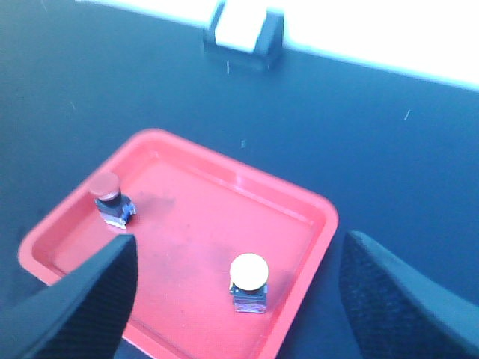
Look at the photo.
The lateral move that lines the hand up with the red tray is 3.9 centimetres to the left.
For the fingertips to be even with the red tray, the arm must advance 36.1 centimetres.
